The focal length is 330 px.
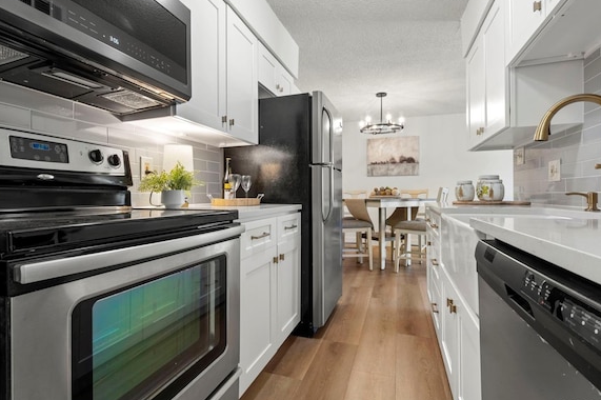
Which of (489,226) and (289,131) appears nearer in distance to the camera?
(489,226)

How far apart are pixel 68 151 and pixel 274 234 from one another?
3.37ft

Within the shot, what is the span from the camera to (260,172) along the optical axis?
2.35 meters

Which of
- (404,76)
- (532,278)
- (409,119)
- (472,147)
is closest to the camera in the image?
(532,278)

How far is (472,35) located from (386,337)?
2.26 m

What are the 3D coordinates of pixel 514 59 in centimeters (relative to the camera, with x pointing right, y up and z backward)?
(107, 71, -167)

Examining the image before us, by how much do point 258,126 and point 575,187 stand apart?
1863 millimetres

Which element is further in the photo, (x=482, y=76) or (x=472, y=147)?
(x=472, y=147)

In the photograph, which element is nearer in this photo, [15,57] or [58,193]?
[15,57]

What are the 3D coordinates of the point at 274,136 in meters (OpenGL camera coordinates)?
(-0.19, 0.45, -2.33)

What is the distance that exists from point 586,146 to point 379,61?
251cm

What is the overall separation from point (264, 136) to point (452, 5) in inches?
72.3

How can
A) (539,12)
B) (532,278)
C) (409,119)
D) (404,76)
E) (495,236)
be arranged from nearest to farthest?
1. (532,278)
2. (495,236)
3. (539,12)
4. (404,76)
5. (409,119)

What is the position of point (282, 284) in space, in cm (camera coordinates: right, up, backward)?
(-11, -50, -195)

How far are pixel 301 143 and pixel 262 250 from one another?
0.87 metres

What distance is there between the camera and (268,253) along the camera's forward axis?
1757 millimetres

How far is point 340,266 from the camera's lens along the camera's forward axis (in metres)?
2.76

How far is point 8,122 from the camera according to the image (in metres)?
1.09

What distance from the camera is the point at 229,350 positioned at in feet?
4.23

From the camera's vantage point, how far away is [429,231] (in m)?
2.75

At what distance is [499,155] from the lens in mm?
5890

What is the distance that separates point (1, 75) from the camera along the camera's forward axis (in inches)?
40.4

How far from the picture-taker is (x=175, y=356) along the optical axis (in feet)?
3.31
